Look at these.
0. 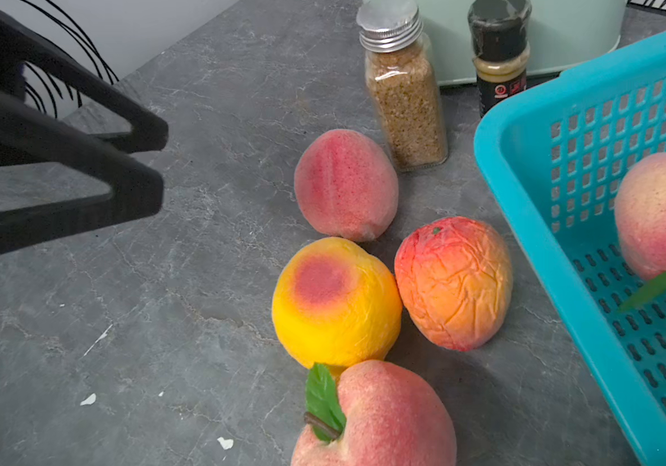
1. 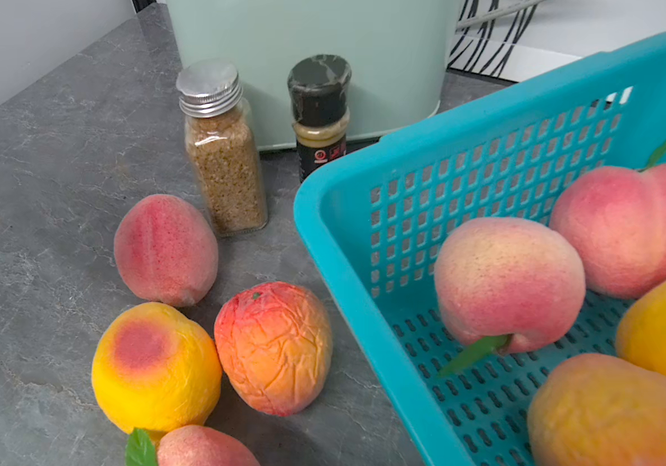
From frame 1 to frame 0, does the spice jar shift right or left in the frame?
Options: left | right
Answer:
right
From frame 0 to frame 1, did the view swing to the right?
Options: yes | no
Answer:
yes
